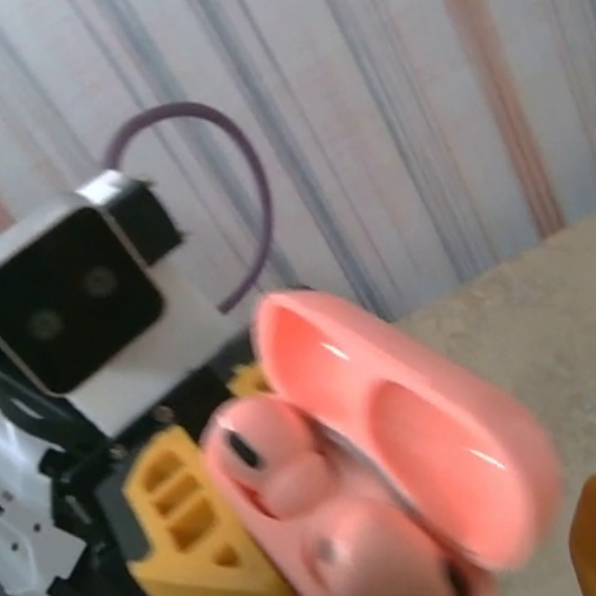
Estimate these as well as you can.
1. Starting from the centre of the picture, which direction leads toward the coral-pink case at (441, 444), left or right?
Right
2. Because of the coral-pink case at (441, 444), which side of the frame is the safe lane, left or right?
Left
